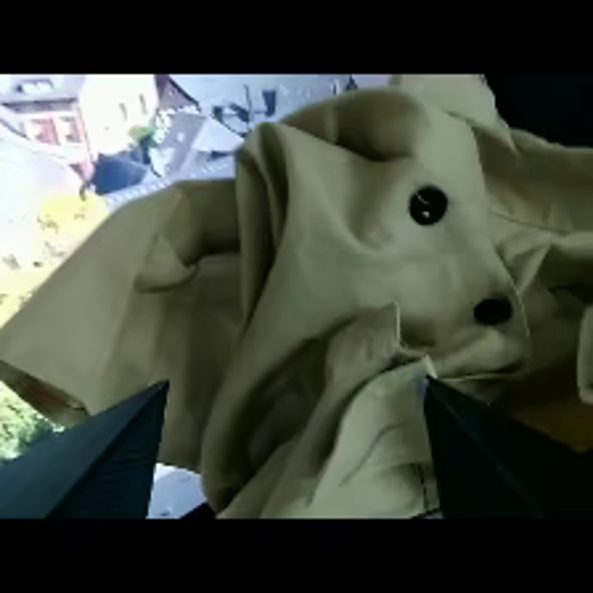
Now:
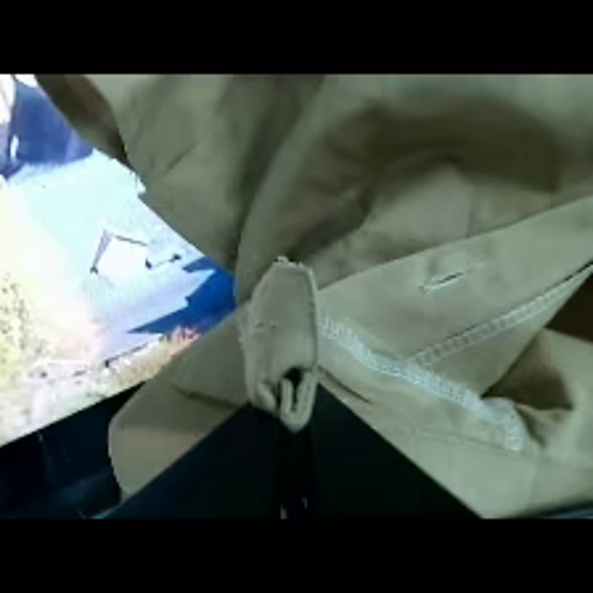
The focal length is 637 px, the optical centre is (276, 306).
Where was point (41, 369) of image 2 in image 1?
out of view
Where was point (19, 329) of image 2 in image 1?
out of view
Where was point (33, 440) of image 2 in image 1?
out of view
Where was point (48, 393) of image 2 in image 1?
out of view
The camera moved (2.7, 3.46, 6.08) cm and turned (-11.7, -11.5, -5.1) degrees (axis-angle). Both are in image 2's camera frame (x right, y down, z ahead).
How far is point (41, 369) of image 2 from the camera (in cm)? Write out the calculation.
In image 1: out of view, so can't triangulate
Estimated depth ≈ 29.2 cm
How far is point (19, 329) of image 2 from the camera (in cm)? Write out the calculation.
In image 1: out of view, so can't triangulate
Estimated depth ≈ 28.1 cm
